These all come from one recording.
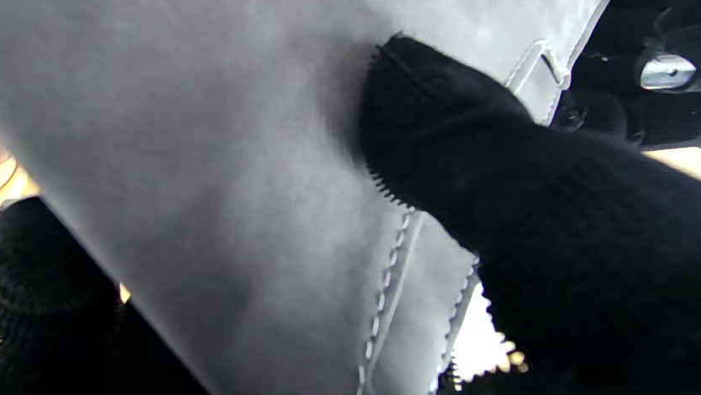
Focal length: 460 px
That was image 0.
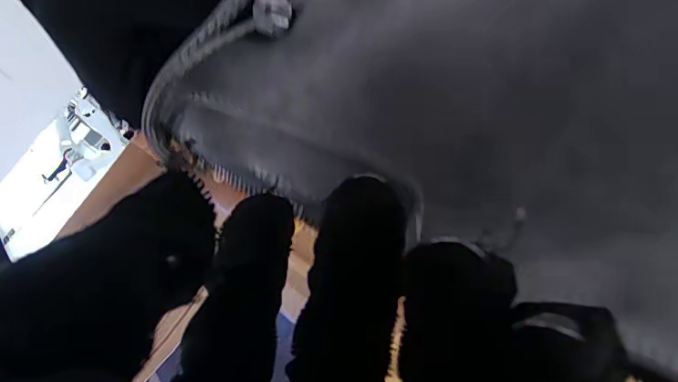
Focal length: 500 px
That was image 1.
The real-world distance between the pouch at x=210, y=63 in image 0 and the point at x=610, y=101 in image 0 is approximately 202 mm.
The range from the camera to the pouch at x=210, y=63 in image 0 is 77 mm.
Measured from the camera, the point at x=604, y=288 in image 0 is 60 mm away.
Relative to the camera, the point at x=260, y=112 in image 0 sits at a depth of 84 mm.
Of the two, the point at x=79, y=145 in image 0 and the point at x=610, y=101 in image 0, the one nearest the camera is the point at x=79, y=145 in image 0.
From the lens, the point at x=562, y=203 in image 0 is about 66 mm away.
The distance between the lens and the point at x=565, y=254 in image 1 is 152 mm.
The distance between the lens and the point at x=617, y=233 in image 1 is 150 mm.
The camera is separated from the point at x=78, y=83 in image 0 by 65 mm.
